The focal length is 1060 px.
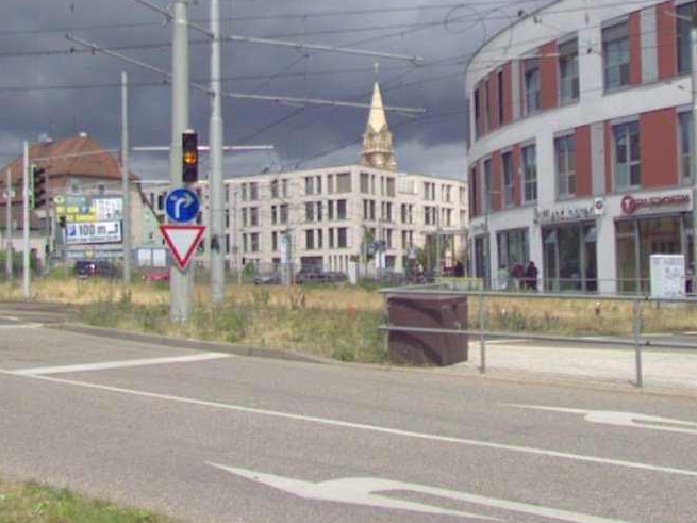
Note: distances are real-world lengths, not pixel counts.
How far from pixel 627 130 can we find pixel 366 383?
3360 centimetres

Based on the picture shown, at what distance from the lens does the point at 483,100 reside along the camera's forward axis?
179 feet

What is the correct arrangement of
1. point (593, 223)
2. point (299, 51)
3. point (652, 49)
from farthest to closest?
point (593, 223) → point (652, 49) → point (299, 51)

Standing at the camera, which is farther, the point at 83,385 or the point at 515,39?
the point at 515,39

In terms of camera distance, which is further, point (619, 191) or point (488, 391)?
point (619, 191)

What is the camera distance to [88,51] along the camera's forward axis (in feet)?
71.6

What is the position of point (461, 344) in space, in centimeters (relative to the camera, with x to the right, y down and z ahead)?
(139, 99, 1315)

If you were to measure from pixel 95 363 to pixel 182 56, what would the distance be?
6.34m

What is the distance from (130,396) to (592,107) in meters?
36.6

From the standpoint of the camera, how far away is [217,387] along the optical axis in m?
11.1

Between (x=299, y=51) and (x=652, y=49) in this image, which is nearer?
(x=299, y=51)

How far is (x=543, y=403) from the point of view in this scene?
32.8 feet

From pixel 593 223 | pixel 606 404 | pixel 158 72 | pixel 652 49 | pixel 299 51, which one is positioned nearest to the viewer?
pixel 606 404

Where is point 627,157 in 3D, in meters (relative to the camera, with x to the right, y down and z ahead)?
(11.06, -4.03, 42.44)

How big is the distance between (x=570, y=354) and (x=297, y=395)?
4.85 meters

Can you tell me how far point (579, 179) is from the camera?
45.0 meters

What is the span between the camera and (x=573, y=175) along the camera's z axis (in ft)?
150

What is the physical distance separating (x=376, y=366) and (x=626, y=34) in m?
33.0

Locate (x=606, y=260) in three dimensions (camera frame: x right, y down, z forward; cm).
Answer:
(1047, -7, 4347)

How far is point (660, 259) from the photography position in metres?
26.5

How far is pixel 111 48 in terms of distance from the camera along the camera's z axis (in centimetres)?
2083

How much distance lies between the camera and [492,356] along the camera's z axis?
45.1 feet

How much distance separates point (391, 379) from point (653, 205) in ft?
104
